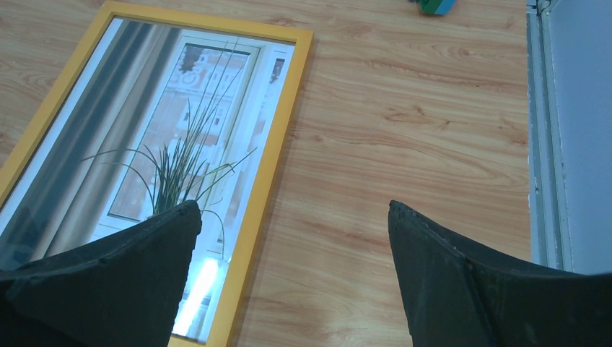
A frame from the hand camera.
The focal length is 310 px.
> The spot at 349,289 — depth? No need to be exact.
0.33 metres.
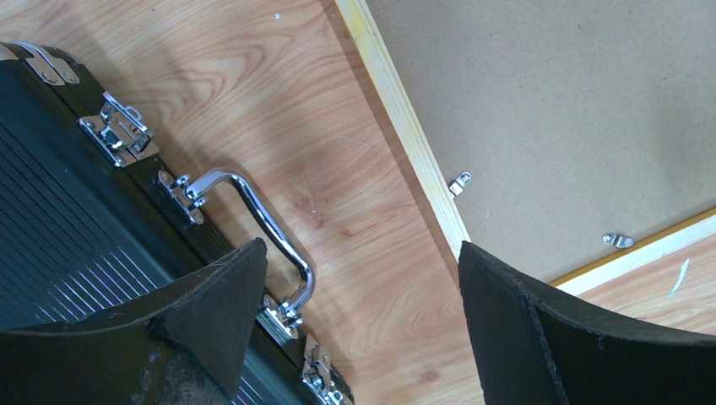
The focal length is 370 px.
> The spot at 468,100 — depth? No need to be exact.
0.23 metres.
